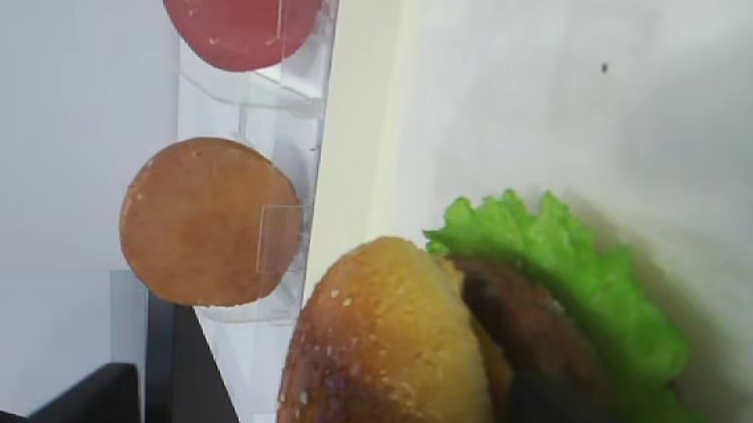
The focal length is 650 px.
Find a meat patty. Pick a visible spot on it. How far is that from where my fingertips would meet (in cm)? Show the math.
Where the fingertips would meet: at (330, 399), depth ≈ 12.2 cm
Meat patty: at (538, 340), depth ≈ 13.4 cm
Forward = object depth − fingertip depth = 13.4 − 12.2 = 1.2 cm
Right of the fingertips ≈ 4.3 cm
Down from the fingertips ≈ -1.0 cm
Straight-line distance = √(forward² + right² + down²) = √(1.2² + 4.3² + (-1.0)²) = 4.6 cm
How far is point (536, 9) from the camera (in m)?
0.187
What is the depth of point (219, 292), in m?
0.357
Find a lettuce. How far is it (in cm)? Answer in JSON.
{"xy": [642, 352], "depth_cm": 12.9}
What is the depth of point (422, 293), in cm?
13.2
